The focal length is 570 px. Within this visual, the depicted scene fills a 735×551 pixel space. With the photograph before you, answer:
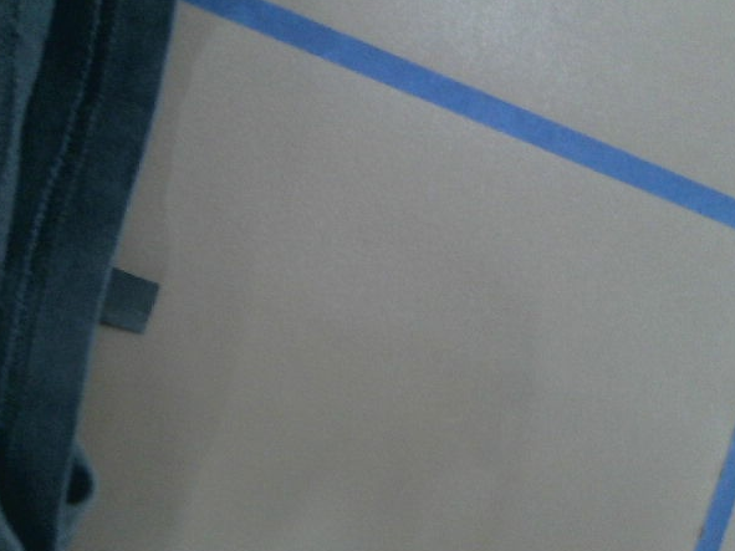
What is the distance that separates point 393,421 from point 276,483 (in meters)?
0.042

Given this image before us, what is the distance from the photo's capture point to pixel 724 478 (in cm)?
21.1

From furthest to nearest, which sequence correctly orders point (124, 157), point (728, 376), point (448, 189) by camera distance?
1. point (728, 376)
2. point (448, 189)
3. point (124, 157)

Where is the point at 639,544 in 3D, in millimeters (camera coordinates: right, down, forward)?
(98, 97, 206)

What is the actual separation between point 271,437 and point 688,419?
0.488 feet

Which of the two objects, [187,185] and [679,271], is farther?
[679,271]

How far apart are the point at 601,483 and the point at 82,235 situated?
18.8cm

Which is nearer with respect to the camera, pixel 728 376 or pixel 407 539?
pixel 407 539

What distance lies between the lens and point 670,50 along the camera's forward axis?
0.203 metres

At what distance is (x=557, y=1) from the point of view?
0.194 m

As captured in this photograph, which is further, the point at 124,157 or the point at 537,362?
the point at 537,362

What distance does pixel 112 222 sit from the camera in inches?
6.46

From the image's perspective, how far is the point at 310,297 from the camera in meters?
0.182

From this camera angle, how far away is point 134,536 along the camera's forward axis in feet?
0.573

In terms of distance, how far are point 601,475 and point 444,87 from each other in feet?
0.473

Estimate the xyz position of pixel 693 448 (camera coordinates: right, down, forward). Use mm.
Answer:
(118, 63, 209)

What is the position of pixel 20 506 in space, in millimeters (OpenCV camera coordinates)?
(-95, 63, 156)

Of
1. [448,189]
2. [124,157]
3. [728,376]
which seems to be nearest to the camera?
[124,157]

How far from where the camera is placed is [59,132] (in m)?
0.159

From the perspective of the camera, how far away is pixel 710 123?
206 mm

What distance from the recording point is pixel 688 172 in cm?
20.5

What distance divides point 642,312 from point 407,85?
0.114m

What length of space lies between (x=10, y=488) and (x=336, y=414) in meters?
0.093
